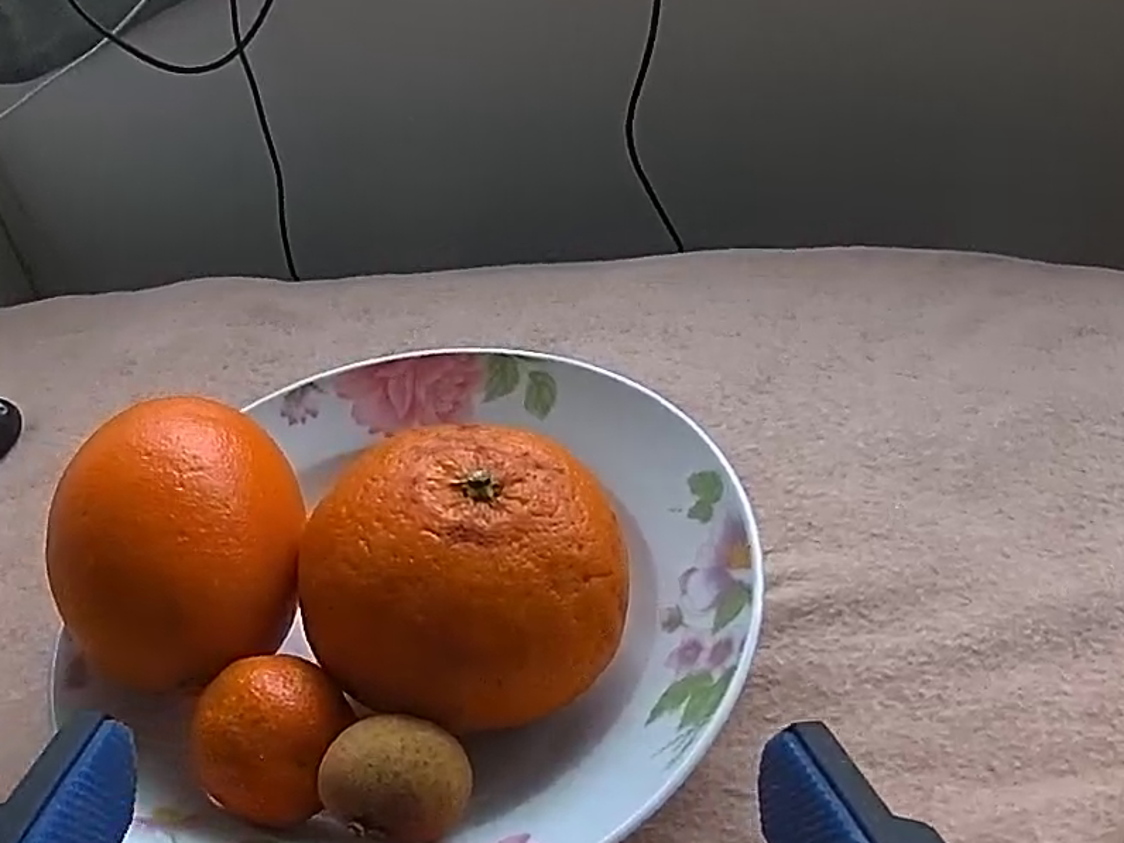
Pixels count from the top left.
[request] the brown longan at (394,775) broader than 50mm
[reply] no
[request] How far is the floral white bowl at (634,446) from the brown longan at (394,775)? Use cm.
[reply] around 11.3cm
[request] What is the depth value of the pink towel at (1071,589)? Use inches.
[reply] around 7.4in
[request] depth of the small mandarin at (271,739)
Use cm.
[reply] around 17.0cm
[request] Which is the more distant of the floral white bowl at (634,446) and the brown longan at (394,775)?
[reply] the floral white bowl
